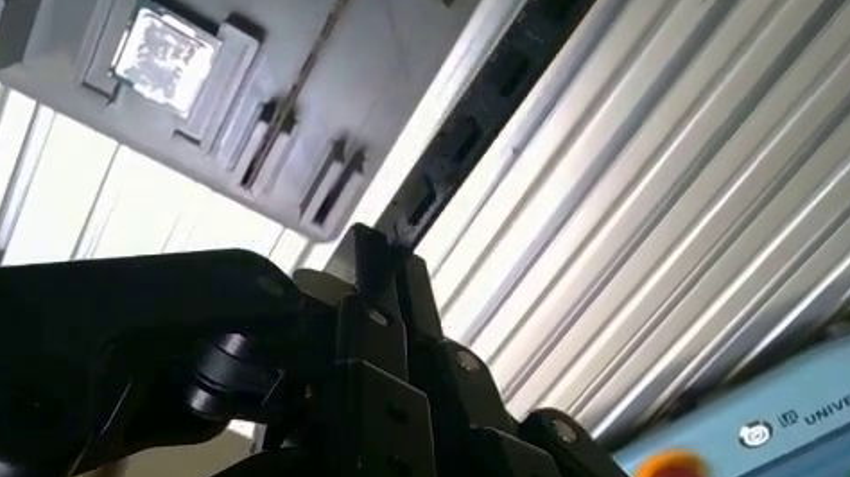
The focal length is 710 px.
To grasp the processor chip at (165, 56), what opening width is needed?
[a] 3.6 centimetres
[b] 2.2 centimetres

[a]

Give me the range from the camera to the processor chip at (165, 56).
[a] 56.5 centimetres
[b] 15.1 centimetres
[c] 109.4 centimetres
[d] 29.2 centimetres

[d]

